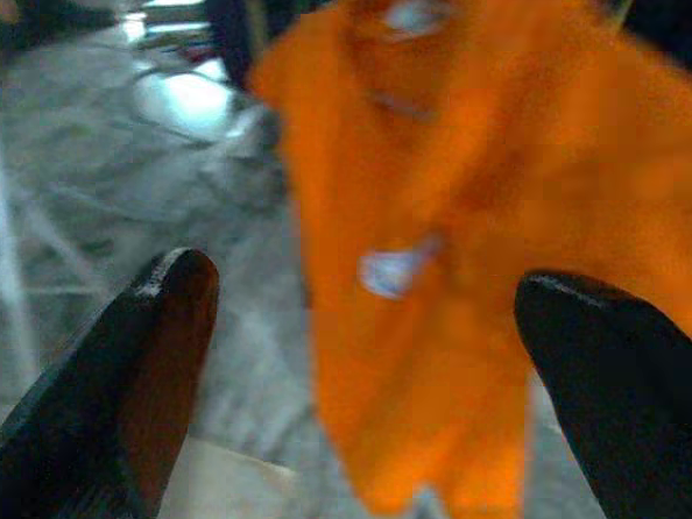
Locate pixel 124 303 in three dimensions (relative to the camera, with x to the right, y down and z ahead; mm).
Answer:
(-34, 7, 72)

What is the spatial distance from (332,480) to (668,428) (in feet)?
2.57

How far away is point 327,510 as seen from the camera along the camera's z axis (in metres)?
0.73

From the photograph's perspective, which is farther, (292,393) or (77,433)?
(292,393)

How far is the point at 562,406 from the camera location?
88 millimetres

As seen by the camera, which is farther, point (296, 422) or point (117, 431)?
point (296, 422)

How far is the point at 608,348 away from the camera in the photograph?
74 mm

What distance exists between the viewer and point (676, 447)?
0.06 metres

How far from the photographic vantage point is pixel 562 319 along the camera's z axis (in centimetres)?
8.6

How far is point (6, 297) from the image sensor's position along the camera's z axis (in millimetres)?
573

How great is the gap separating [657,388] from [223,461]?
0.82 meters

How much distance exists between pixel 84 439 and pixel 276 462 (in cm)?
79.7

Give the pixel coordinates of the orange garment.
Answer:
[478,244]

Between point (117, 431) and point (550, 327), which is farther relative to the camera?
point (550, 327)

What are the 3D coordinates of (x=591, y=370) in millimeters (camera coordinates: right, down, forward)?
(40, 18, 78)

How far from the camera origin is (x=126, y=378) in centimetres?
6.1

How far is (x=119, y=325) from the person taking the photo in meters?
0.07

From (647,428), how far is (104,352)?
74mm
